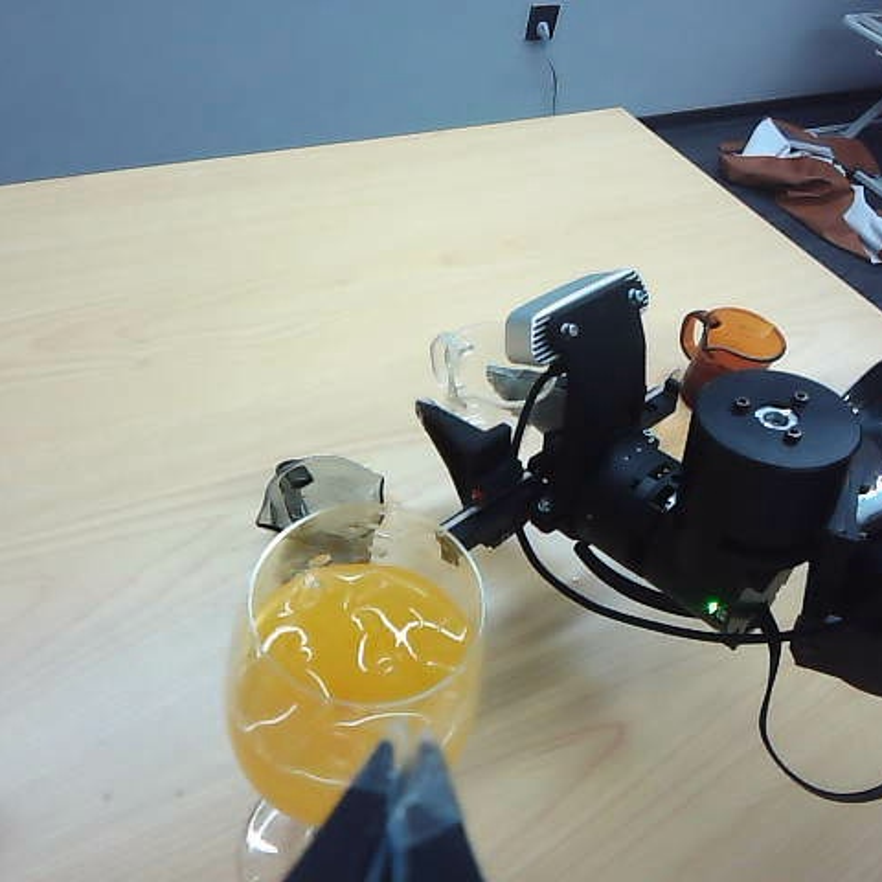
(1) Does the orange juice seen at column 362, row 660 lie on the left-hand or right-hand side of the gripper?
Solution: Left
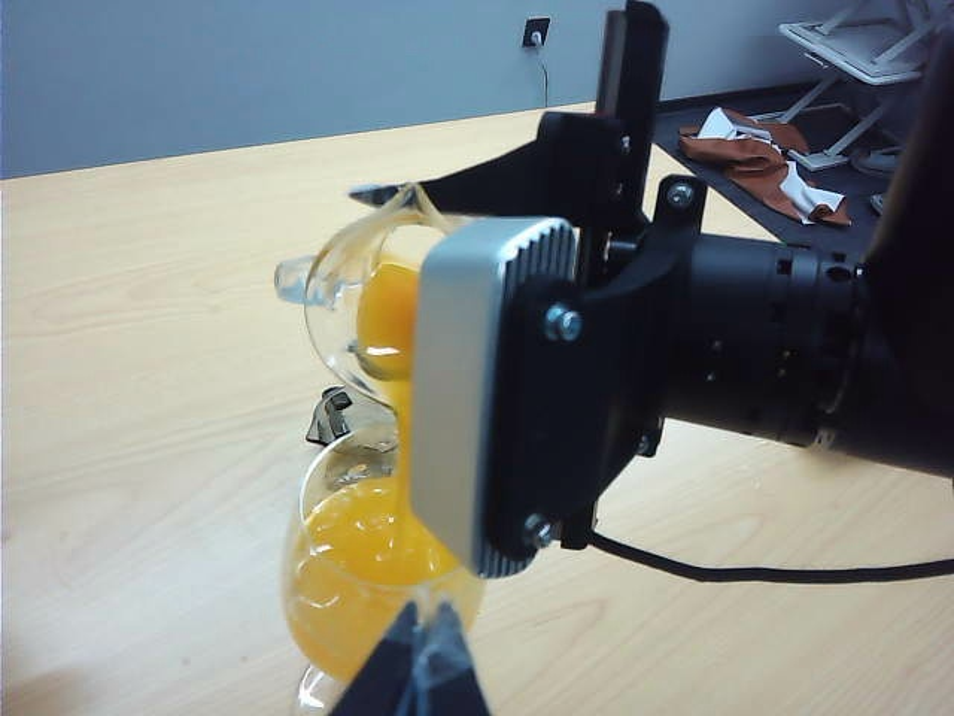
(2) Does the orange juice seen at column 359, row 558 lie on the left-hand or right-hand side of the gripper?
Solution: Left
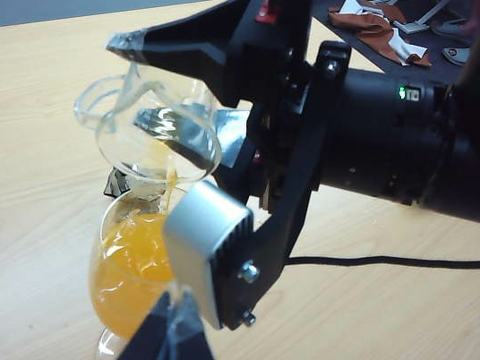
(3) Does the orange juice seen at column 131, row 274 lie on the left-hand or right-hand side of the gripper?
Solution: Left
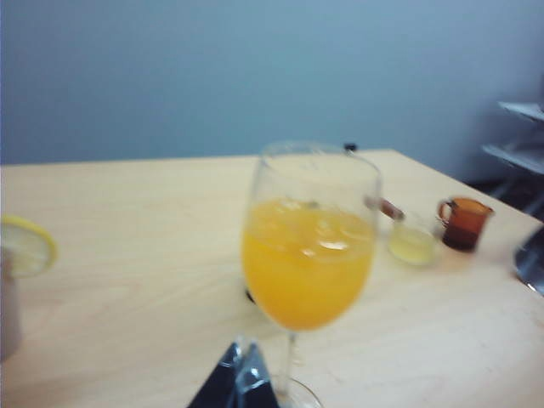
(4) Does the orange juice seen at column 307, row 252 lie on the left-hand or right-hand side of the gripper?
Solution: Right
